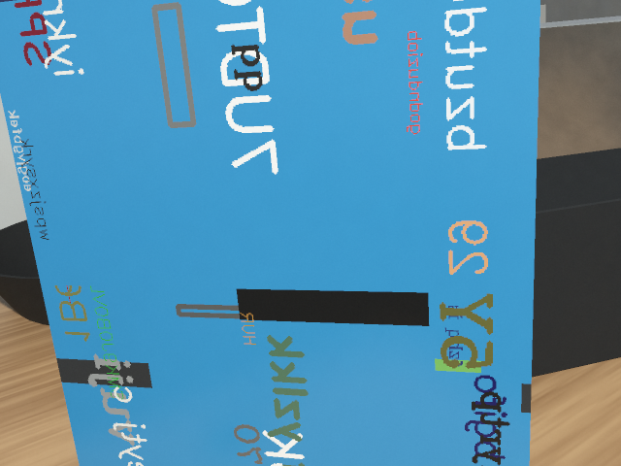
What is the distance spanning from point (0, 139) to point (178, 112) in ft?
2.69

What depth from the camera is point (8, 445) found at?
0.983ft

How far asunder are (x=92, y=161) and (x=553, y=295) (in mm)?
229

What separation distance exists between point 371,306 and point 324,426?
0.04m

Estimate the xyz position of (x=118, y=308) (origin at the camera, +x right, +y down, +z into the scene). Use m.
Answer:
(-0.063, 0.025, 0.205)

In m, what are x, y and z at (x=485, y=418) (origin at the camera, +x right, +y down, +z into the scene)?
(0.052, 0.055, 0.185)

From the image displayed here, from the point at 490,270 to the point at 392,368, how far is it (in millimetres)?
42

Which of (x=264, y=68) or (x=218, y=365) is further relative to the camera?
(x=218, y=365)

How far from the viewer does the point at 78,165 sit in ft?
0.64

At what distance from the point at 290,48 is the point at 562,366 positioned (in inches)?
9.42

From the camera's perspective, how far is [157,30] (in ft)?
0.57

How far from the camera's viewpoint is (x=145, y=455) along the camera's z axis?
22.1 cm

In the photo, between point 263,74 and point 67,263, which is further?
point 67,263

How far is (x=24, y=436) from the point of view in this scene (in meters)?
0.31

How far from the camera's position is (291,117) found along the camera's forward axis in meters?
0.17

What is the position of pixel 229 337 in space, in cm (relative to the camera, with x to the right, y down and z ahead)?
(-2.6, 3.3, 19.8)

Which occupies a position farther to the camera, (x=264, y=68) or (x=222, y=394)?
(x=222, y=394)

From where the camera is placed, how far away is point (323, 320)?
0.618 feet

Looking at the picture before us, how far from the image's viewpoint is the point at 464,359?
18.1 cm

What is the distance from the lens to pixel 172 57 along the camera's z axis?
17.6 cm

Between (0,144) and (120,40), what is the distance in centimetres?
81.3
